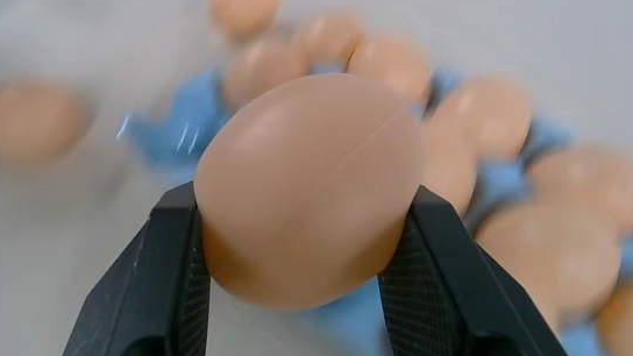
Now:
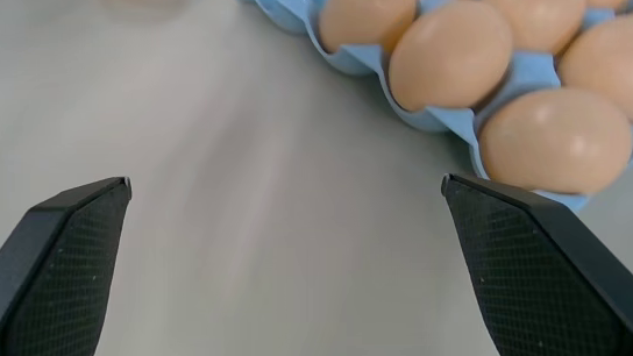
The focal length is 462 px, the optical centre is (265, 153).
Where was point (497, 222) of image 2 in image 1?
on the gripper
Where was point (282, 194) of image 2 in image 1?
out of view
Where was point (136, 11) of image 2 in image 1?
[42, 204]
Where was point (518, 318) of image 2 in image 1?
on the gripper
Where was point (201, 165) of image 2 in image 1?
out of view
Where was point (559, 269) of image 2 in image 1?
on the gripper
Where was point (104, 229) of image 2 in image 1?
on the gripper
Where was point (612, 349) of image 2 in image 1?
on the gripper
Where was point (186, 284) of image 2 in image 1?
out of view
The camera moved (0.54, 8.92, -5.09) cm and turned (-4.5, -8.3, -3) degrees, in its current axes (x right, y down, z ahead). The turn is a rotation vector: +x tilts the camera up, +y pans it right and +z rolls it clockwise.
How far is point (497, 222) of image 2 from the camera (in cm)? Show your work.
Match in image 1: it moves with the camera, so can't triangulate
Estimated depth ≈ 8.1 cm
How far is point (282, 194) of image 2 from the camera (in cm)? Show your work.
Match in image 1: out of view, so can't triangulate
Estimated depth ≈ 18.8 cm
